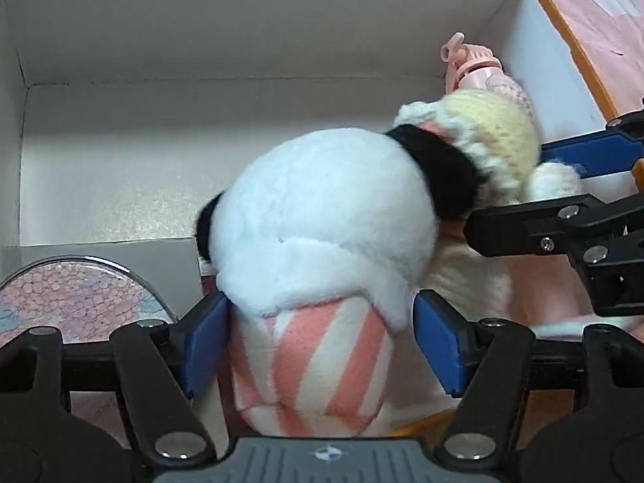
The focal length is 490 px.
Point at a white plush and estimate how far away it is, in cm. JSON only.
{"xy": [329, 215], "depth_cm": 14.7}
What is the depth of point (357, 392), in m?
0.129
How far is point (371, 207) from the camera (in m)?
0.149
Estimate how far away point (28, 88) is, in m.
0.246
